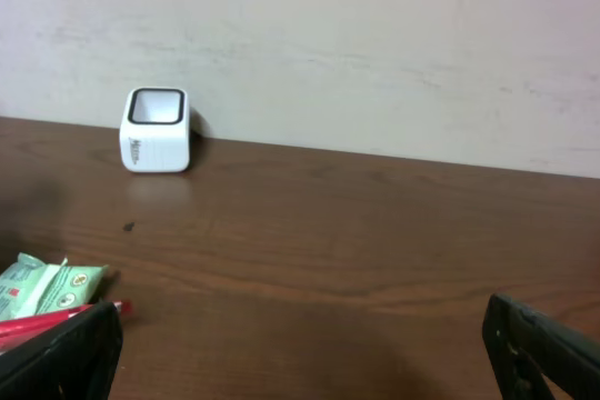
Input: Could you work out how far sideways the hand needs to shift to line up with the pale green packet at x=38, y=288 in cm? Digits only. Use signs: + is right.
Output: -19.6
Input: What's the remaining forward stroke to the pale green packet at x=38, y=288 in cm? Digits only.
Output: 14.5
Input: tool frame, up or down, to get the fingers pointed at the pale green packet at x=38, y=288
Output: down
